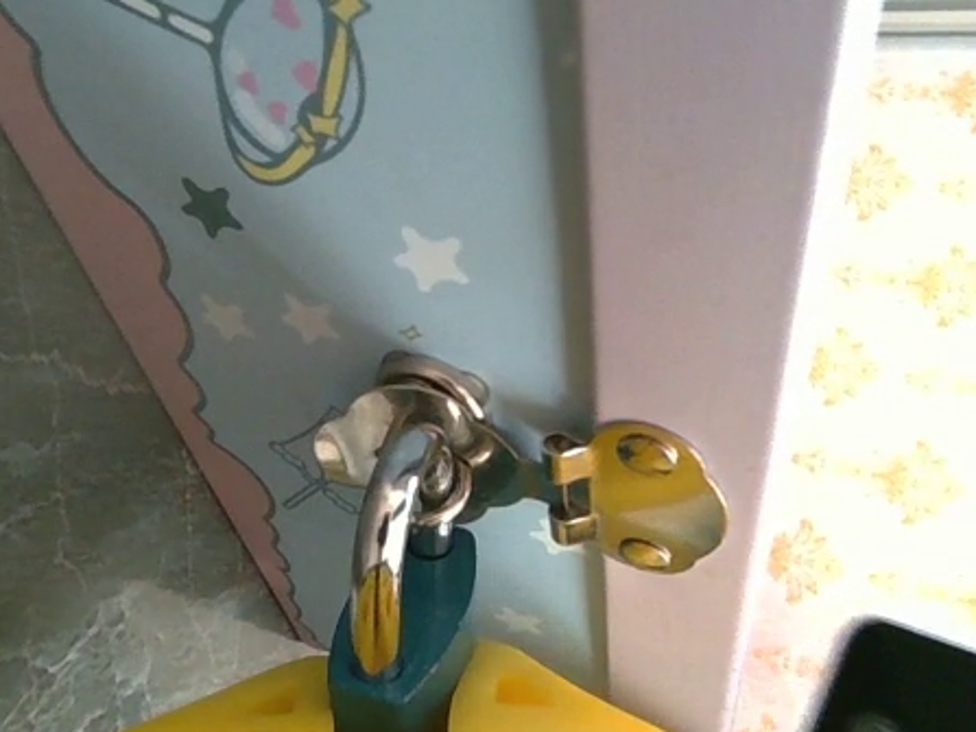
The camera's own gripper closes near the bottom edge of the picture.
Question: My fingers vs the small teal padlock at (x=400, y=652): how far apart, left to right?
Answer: Best guess: 1 mm right.

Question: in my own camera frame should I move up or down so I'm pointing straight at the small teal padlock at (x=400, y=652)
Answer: It's up.

